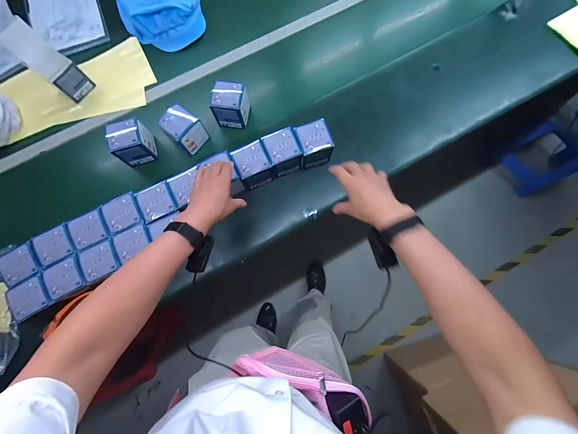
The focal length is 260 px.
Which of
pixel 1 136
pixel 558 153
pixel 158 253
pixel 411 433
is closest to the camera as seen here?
pixel 158 253

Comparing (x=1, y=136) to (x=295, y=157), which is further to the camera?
(x=1, y=136)

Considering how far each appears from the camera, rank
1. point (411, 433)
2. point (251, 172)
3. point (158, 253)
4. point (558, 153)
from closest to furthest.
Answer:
point (158, 253), point (251, 172), point (411, 433), point (558, 153)

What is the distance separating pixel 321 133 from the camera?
0.651m

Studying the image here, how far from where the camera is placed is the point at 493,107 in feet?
2.613

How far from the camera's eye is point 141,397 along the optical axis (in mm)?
1239

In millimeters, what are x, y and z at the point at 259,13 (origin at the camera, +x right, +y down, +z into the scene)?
(-112, -773, 979)

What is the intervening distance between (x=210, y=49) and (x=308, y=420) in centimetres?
116.2

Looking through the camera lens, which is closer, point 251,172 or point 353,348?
point 251,172

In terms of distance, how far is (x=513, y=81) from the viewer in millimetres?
803

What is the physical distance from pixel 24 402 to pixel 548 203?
2.012m

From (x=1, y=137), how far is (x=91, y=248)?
55.1cm

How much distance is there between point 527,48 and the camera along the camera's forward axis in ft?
2.678

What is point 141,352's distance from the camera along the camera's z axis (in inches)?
44.84

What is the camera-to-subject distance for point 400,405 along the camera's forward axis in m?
1.149

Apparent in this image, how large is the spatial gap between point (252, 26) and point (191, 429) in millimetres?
1206

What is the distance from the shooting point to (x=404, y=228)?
0.388 meters

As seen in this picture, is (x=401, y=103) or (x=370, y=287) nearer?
(x=401, y=103)

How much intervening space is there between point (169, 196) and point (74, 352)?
15.90 inches

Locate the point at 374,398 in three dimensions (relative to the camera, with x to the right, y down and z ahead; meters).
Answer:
(0.397, 0.849, 1.201)

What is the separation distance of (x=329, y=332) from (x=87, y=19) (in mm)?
1351

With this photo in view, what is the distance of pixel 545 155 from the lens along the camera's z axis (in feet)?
4.422

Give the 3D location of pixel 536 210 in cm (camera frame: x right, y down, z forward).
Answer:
(135.7, -3.4, 140.9)
